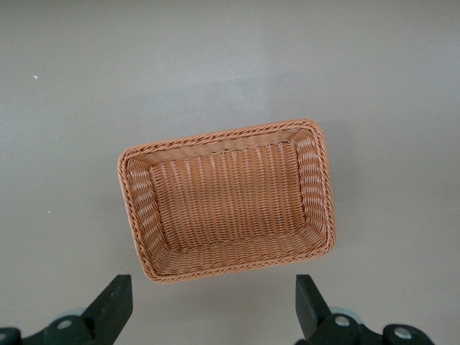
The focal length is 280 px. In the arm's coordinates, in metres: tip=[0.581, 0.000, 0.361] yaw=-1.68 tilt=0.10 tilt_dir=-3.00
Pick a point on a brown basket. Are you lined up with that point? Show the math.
Brown basket: at (233, 200)
Going straight down, the gripper lands at: (221, 177)
Offset right in the picture: about 0.020 m
Offset up in the picture: about -0.043 m
Picture right, in the arm's axes = (cos(yaw), sin(yaw)) = (cos(-1.68), sin(-1.68)) = (-0.109, -0.994)
Picture up, in the arm's axes = (-sin(yaw), cos(yaw)) = (0.994, -0.109)
Move = offset right * picture right + offset up * picture up = 0.020 * (-0.109, -0.994) + (-0.043) * (0.994, -0.109) = (-0.045, -0.015) m
Goal = tip + move = (0.581, 0.000) + (-0.045, -0.015) = (0.536, -0.015) m
Distance to move = sqrt((-0.045)^2 + (-0.015)^2) = 0.047 m
Lined up (within 0.02 m)? 0.047 >= 0.02, so no
